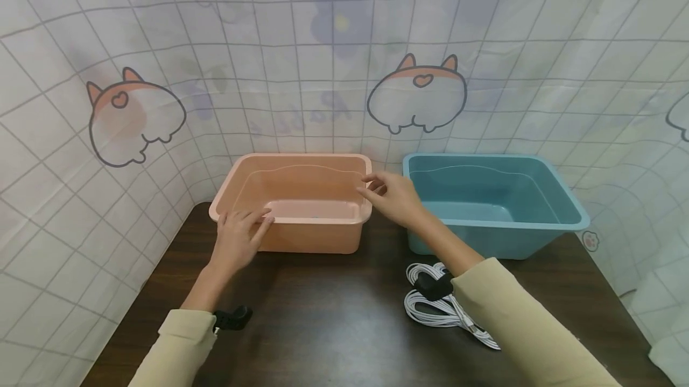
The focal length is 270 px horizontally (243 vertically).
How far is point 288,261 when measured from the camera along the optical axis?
0.631 m

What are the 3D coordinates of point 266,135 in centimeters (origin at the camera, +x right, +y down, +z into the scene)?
(-19.4, -15.8, 65.9)

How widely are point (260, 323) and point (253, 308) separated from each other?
0.038 meters

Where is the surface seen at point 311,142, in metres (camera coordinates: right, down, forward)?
(-0.083, -0.141, 0.658)

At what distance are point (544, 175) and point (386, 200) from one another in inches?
16.01

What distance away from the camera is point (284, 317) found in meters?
0.532

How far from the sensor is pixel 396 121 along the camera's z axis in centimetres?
58.4

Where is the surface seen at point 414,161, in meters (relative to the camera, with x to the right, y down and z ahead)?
(0.171, -0.090, 0.664)

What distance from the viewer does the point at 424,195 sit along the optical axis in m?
0.836

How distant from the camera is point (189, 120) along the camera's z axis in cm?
61.7

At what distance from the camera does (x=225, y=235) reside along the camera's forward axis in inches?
17.37

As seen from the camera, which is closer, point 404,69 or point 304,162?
point 404,69

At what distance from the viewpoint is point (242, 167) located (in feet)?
2.061

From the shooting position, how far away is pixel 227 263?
41.4cm

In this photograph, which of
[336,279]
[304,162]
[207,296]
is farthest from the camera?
[304,162]

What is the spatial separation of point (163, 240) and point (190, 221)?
3.69 inches

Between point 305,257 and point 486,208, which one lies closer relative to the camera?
point 305,257

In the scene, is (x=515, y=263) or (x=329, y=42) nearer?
(x=329, y=42)

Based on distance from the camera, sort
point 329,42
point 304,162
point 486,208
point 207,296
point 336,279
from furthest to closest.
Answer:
point 486,208, point 304,162, point 336,279, point 329,42, point 207,296

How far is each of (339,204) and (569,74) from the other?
0.574 meters

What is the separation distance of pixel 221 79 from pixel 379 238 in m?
0.546

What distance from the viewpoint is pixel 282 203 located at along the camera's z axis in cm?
77.2

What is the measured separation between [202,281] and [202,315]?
58mm
